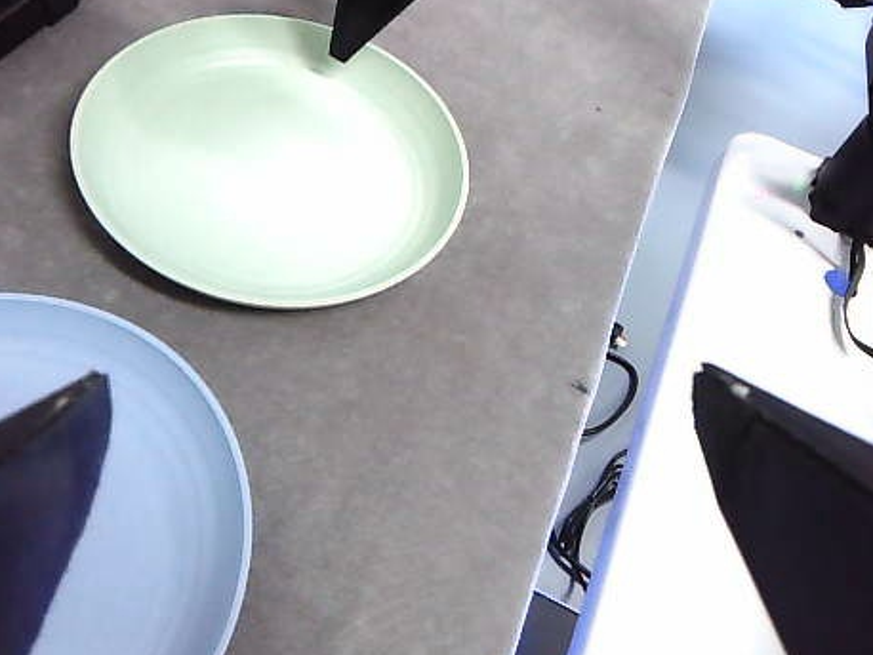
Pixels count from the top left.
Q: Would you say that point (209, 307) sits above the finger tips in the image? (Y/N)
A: Y.
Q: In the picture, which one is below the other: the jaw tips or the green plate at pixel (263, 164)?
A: In the picture, the jaw tips are below the green plate at pixel (263, 164).
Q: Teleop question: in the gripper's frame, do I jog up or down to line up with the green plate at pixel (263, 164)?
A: To aim directly at the green plate at pixel (263, 164), the end effector must shift, in its own frame, down.
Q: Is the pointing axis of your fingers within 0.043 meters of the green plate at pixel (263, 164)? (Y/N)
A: N
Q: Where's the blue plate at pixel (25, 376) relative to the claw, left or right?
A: Left, I think.
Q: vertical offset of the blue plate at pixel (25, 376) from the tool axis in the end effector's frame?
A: The up/down move of the end effector in its own frame that lines it up with the blue plate at pixel (25, 376) is 0.112 meters down.
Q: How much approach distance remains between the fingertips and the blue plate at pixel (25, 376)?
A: The blue plate at pixel (25, 376) is 0.205 meters ahead.
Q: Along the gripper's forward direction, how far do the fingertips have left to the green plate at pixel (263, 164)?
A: Estimated 0.337 meters.
